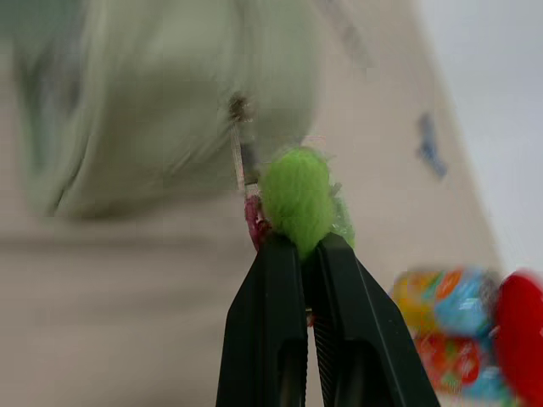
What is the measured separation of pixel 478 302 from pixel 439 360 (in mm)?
71

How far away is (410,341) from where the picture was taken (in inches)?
2.43

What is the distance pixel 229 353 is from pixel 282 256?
0.02m

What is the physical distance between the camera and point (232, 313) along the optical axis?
0.217 feet

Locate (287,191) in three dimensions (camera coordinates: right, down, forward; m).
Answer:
(0.005, -0.003, 0.079)

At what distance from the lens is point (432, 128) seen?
50.6 centimetres

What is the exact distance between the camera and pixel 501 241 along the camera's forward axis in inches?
21.56

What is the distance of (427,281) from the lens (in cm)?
31.7

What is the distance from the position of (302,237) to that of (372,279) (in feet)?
0.06

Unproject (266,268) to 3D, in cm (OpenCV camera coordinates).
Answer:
(0.0, 1.4, 7.1)

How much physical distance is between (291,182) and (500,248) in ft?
2.00

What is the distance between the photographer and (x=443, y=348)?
309mm

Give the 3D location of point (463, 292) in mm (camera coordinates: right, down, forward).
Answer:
(172, 77, 293)

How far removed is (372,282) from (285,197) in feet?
0.09

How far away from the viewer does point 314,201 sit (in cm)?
7.8

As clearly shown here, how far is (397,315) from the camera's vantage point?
65 millimetres

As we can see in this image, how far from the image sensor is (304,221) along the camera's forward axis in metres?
0.08
